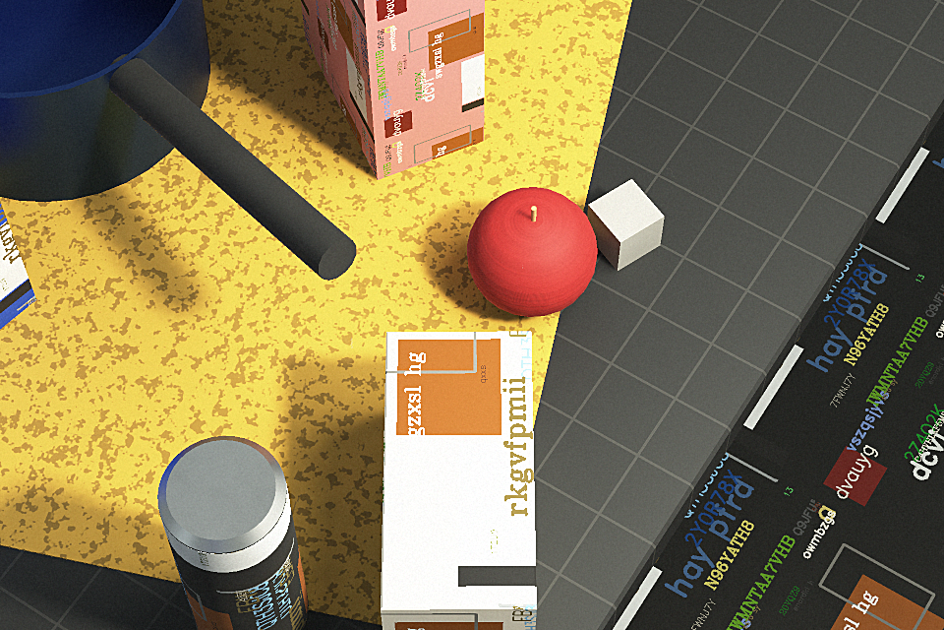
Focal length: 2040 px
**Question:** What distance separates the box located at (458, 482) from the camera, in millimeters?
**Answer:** 898 mm

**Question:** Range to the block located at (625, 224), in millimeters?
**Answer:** 1027 mm

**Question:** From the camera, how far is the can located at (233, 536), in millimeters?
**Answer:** 825 mm

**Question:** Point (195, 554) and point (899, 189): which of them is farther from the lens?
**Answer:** Point (899, 189)

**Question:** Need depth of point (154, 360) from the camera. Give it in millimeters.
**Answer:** 1019 mm

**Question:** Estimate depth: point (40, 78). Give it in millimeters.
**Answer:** 1101 mm

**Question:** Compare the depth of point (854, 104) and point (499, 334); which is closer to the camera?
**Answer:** Point (499, 334)

